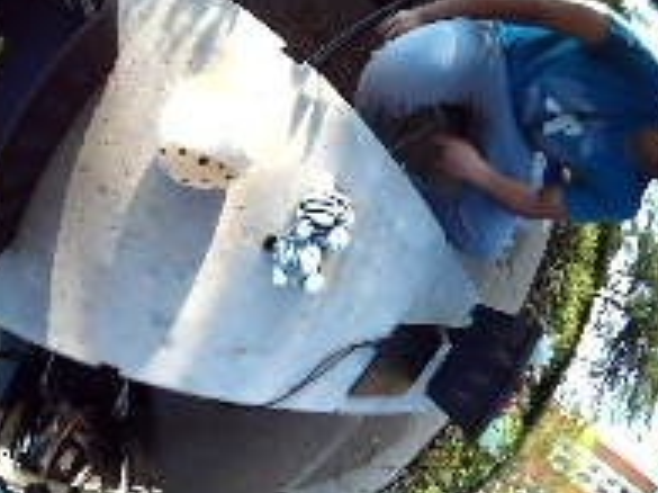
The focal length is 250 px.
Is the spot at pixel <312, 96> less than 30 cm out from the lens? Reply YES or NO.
NO.
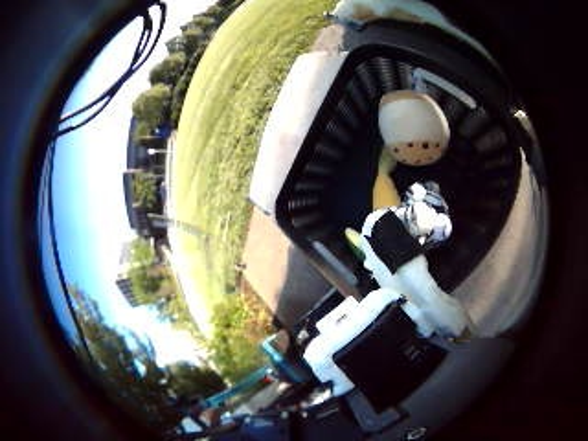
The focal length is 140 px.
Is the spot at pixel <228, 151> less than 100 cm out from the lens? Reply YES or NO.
NO.
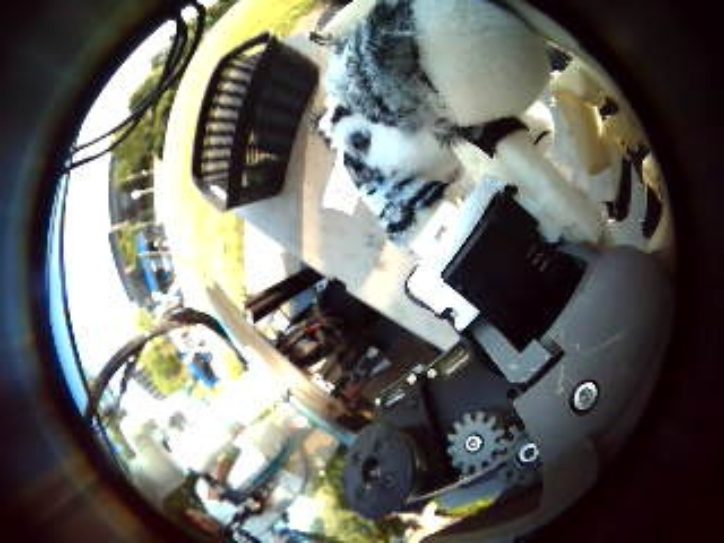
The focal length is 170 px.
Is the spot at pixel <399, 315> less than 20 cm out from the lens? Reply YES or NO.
NO.
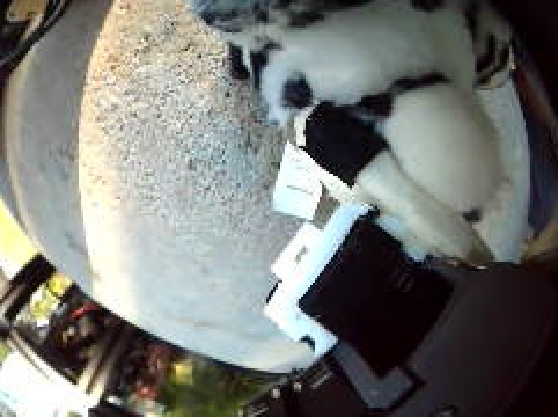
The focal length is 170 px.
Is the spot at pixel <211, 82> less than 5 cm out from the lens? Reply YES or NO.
NO.
